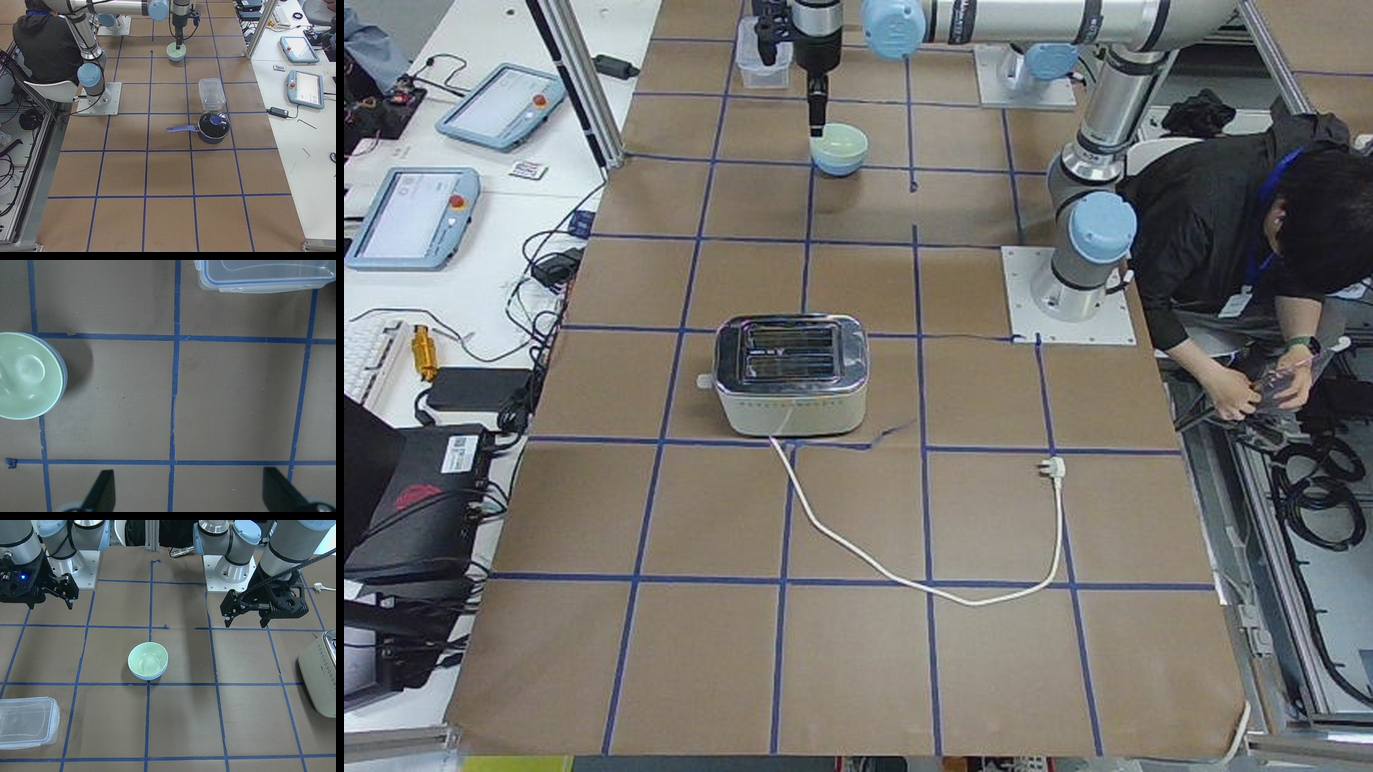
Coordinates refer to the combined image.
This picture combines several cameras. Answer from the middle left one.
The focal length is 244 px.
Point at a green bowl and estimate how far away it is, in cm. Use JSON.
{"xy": [26, 378], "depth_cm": 42.8}
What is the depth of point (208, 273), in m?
0.339
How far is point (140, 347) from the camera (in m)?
0.434
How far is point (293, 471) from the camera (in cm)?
49.3
